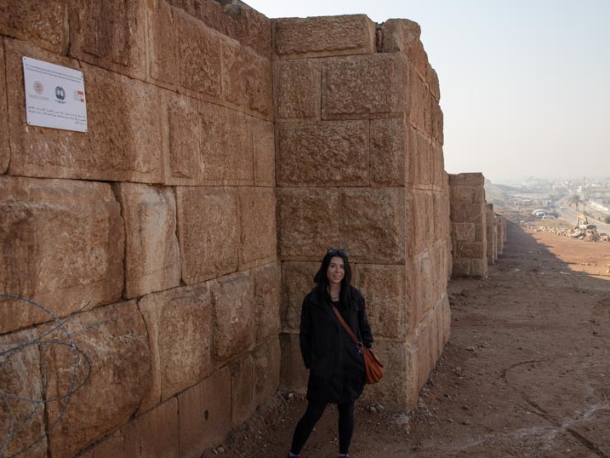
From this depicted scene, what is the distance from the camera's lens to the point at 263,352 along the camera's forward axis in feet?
16.1

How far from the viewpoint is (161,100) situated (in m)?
3.56

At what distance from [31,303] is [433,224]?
15.6 ft

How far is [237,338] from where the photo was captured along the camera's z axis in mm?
4380

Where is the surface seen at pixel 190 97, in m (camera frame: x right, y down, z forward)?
(-0.75, -0.86, 3.88)

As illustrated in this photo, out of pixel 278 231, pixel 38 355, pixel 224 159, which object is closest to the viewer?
pixel 38 355

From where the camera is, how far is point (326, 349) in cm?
402

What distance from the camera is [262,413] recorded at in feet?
15.7

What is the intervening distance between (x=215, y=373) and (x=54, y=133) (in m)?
2.08

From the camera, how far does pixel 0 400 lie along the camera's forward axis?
2.50m

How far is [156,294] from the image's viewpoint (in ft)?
11.5

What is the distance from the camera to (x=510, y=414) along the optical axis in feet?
17.3

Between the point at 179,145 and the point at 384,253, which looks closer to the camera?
the point at 179,145

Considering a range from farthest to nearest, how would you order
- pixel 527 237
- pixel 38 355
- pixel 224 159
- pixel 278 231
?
pixel 527 237 → pixel 278 231 → pixel 224 159 → pixel 38 355

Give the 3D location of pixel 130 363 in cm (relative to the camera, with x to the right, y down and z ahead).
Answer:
(-96, 74, 324)

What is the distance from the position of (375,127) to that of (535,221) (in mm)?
76583

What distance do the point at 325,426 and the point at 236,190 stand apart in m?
2.06

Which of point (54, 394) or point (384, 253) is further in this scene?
point (384, 253)

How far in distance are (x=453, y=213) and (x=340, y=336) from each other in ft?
40.1

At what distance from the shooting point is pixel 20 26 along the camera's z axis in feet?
8.68

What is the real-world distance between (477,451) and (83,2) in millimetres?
4068

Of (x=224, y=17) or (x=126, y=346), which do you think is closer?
(x=126, y=346)

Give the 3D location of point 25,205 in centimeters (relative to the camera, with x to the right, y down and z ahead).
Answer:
(-125, -10, 265)
